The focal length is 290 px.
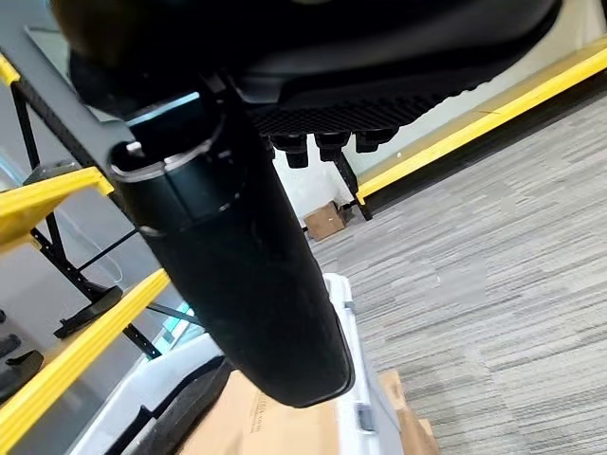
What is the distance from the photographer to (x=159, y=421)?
0.50 meters

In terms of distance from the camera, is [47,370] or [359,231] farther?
[359,231]

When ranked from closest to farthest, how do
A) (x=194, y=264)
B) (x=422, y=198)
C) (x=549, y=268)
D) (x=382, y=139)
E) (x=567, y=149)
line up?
(x=194, y=264)
(x=382, y=139)
(x=549, y=268)
(x=567, y=149)
(x=422, y=198)

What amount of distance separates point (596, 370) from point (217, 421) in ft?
2.37

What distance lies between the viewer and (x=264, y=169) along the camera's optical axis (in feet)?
0.20

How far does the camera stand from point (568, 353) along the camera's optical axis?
609mm

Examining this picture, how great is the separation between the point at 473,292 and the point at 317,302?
98.9 cm

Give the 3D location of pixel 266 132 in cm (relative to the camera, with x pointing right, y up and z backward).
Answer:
(-1.0, 2.8, -7.8)

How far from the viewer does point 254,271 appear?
0.06 meters

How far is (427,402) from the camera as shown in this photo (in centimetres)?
69.2

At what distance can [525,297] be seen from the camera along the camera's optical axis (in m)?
0.78

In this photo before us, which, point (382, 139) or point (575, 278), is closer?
point (382, 139)

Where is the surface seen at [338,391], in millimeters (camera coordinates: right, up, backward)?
(11, -50, -89)

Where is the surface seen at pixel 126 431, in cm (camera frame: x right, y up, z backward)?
(-32.4, -36.6, -52.3)

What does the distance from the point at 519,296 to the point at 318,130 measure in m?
0.95

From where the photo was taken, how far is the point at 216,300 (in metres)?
0.07

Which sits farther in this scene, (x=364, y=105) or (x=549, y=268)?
(x=549, y=268)

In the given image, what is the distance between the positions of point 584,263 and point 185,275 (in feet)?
3.45

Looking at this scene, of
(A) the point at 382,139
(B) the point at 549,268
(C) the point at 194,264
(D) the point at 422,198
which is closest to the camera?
(C) the point at 194,264

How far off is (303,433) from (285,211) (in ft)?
1.09

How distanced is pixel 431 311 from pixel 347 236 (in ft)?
2.99

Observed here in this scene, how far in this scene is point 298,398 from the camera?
0.09 meters

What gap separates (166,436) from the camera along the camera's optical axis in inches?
18.26
